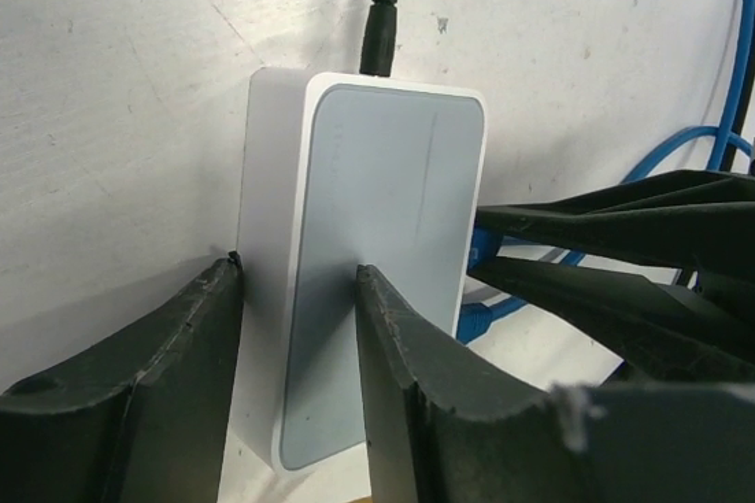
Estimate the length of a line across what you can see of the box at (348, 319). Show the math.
Physical size: about 9.9 cm
Edge pixels: (336, 454), (371, 76)
Size in pixels = sqrt((371 - 336)^2 + (454 - 76)^2) = 380 px
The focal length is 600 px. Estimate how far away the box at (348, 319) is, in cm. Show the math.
Depth = focal length * physical size / size in pixels = 600 * 9.9 / 380 = 15.6 cm
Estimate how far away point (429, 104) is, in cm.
15.6
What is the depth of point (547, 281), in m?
0.188
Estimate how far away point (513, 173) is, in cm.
22.7
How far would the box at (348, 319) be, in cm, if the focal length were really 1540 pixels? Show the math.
Depth = focal length * physical size / size in pixels = 1540 * 9.9 / 380 = 40.1 cm
